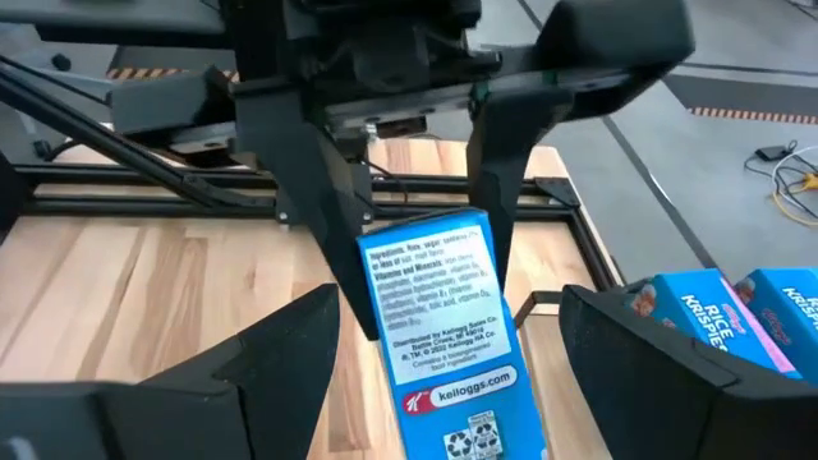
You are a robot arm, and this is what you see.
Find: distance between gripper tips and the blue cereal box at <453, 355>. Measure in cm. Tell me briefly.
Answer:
About 2.5 cm straight-line.
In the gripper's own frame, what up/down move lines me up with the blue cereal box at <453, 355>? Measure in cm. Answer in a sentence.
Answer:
It's 2.3 cm down in the gripper's frame.
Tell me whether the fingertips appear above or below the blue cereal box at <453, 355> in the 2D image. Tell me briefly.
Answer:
The fingertips appear above the blue cereal box at <453, 355> in the 2D image.
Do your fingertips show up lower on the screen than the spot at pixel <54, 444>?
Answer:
No.
